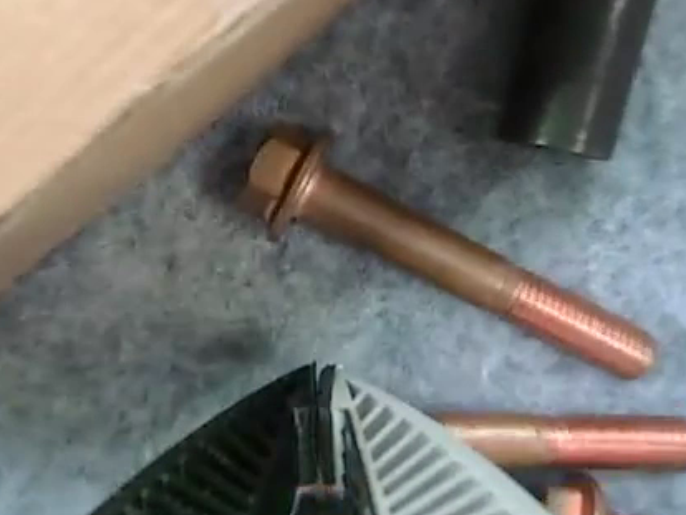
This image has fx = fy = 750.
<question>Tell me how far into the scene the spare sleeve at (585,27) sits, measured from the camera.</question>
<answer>9.9 cm.</answer>
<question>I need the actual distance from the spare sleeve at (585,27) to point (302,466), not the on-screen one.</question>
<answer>7.6 cm.</answer>
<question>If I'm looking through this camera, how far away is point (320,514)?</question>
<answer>12.2 cm.</answer>
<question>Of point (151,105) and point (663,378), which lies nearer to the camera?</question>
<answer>Point (151,105).</answer>
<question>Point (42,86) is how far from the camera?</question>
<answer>12.1 cm.</answer>
